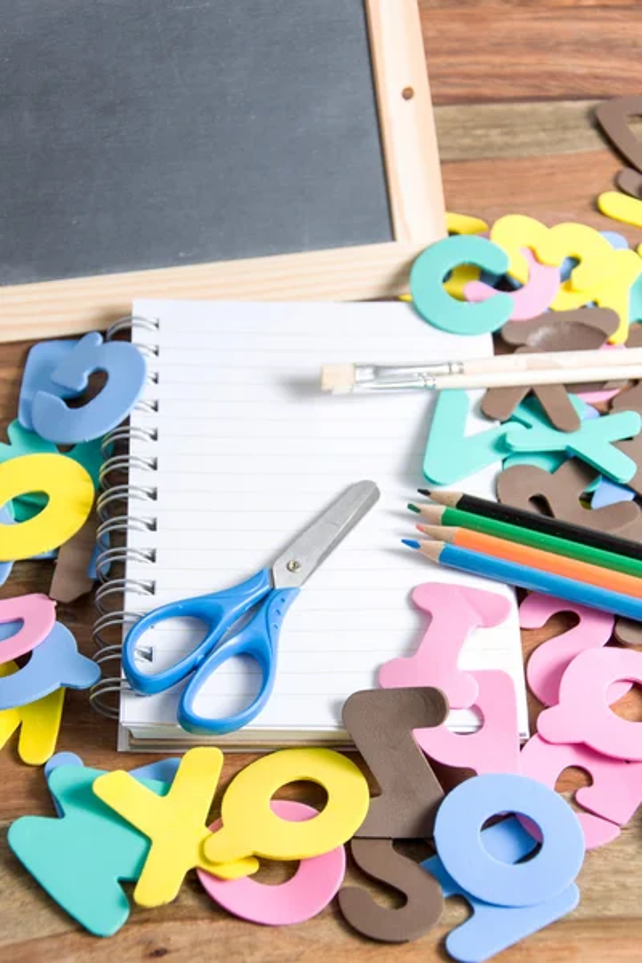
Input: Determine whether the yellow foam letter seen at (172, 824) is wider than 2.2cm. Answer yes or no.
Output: yes
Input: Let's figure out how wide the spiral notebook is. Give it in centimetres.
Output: 14.9
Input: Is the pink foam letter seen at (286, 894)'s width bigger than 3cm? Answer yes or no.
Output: yes
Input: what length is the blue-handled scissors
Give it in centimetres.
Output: 11.7
